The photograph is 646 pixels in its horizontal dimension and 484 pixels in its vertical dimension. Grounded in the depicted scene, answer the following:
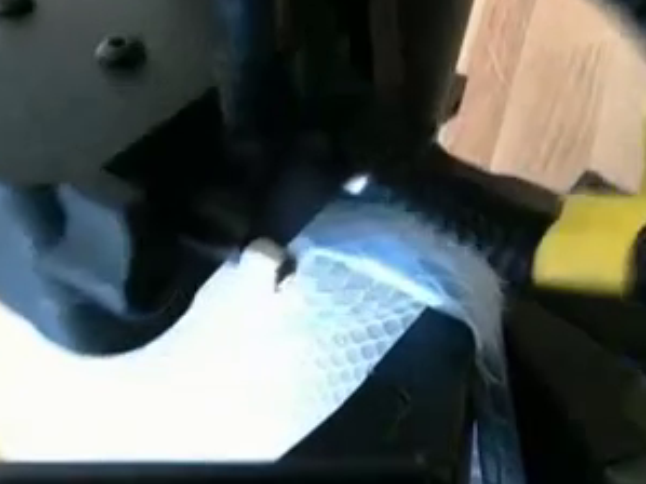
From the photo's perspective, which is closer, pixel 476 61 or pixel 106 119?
pixel 106 119

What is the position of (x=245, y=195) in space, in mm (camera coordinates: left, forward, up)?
(10, 96, 6)

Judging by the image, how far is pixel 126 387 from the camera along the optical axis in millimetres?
358

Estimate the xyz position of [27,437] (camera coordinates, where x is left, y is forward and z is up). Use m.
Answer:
(0.150, 0.390, -0.100)

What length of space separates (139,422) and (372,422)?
0.972 feet

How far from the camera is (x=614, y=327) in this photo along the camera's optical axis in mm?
104

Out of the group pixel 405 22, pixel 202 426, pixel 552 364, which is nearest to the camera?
pixel 552 364

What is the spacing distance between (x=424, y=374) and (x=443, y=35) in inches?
3.06

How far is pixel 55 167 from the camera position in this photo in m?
0.082

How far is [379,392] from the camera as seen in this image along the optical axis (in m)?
0.070

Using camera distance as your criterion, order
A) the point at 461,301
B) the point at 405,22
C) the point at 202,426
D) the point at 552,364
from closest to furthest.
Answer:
the point at 552,364 → the point at 461,301 → the point at 405,22 → the point at 202,426

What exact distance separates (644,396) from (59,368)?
1.254ft

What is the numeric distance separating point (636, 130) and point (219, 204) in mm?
204

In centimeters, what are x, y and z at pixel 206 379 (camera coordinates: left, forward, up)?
(5.0, 32.6, -6.0)

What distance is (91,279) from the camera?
89mm

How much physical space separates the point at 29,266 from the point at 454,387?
0.056 metres

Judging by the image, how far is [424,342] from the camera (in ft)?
0.264

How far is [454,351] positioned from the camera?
0.078 meters

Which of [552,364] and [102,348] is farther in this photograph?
[102,348]

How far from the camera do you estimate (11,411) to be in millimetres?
411

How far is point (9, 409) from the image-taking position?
0.414 meters

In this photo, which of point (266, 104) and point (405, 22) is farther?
point (405, 22)
